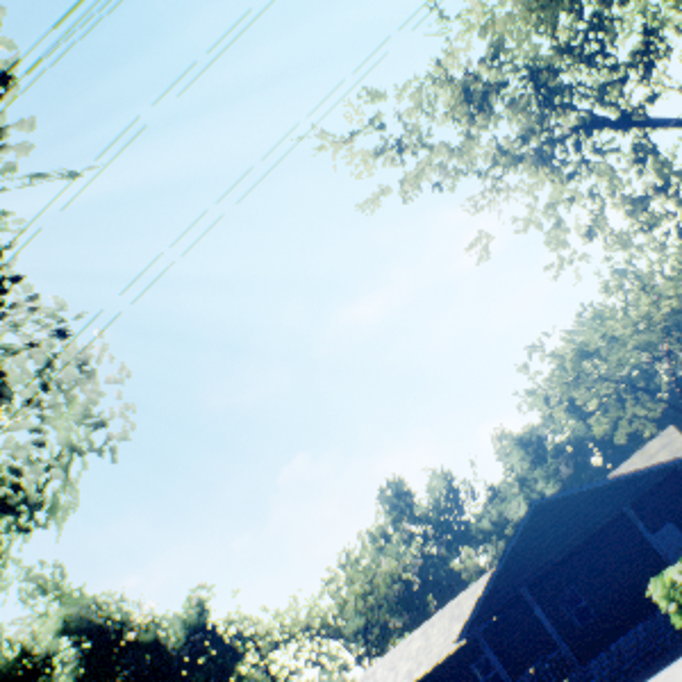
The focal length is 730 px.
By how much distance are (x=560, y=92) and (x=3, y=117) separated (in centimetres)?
1312

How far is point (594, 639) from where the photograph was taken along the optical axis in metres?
29.6

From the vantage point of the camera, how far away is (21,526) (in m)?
19.0

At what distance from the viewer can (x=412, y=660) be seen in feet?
113

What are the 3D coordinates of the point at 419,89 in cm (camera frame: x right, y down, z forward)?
(243, -732, 2109)

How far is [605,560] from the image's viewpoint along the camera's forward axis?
29.9m

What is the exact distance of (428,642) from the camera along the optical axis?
35085 millimetres

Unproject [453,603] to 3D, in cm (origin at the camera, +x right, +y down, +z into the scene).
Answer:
(610, 1369, 3744)

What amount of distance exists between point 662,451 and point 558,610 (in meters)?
8.60

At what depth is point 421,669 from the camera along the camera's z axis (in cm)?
3234

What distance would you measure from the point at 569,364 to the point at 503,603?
4537cm

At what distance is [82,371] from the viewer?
20069 millimetres

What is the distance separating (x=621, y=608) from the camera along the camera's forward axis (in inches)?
1151

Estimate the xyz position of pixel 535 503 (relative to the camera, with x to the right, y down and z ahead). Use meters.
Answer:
(7.43, 6.11, 26.48)

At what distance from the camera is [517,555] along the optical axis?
26988 mm
